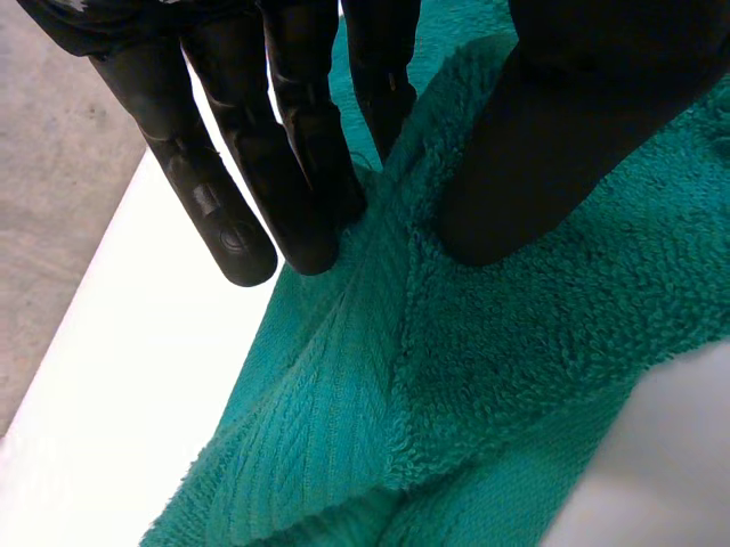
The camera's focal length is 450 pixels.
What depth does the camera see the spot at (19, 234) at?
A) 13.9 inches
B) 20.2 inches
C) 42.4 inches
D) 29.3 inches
B
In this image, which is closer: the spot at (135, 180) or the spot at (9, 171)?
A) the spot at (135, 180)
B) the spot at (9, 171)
B
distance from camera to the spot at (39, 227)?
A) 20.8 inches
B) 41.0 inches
A
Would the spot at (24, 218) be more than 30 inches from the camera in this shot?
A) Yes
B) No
B
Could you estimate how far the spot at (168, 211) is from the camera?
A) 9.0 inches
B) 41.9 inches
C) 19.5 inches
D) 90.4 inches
C
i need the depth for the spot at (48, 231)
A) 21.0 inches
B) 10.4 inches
A
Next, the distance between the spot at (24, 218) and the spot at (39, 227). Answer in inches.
0.7 inches.
